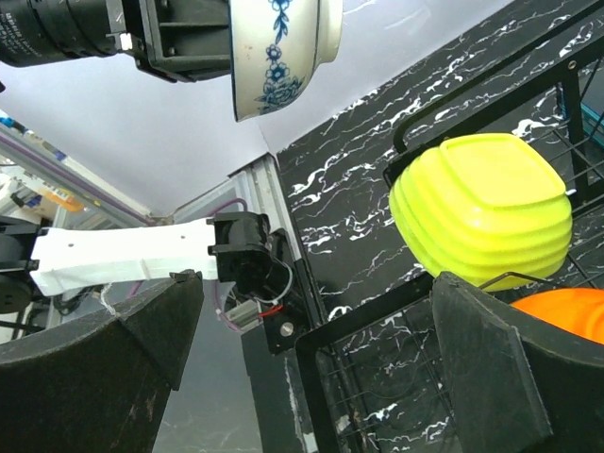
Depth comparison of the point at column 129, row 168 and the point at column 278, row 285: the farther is the point at column 129, row 168.
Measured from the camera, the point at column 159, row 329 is 0.12 m away.
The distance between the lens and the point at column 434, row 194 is 0.22 m.
